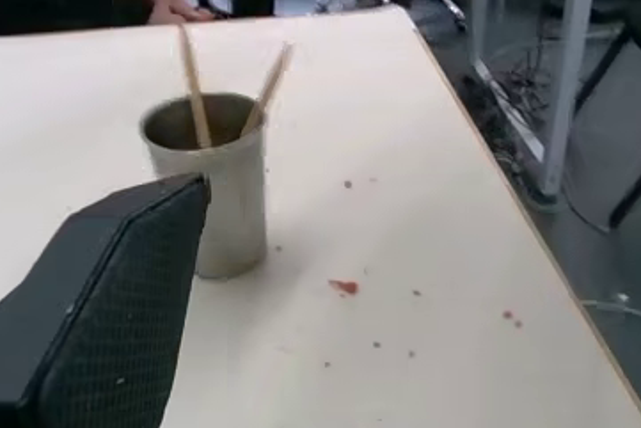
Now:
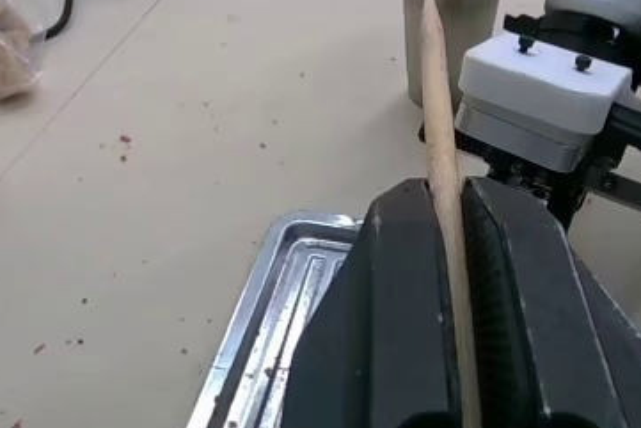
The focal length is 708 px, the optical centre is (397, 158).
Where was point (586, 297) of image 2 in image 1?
on the gripper
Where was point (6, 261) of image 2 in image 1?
out of view
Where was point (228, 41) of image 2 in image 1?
out of view
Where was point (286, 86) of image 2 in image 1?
hidden
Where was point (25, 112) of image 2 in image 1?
out of view
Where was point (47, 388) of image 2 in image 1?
out of view
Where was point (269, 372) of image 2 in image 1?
out of view
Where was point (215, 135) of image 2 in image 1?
out of view
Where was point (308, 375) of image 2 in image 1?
on the gripper
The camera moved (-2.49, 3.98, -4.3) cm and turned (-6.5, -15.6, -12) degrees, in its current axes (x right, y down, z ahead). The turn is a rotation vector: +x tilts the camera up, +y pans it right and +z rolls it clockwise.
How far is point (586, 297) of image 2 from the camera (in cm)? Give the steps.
In image 1: it moves with the camera, so can't triangulate
Estimated depth: about 7.0 cm
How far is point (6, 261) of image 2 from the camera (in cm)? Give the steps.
In image 1: out of view, so can't triangulate
Estimated depth: about 34.8 cm
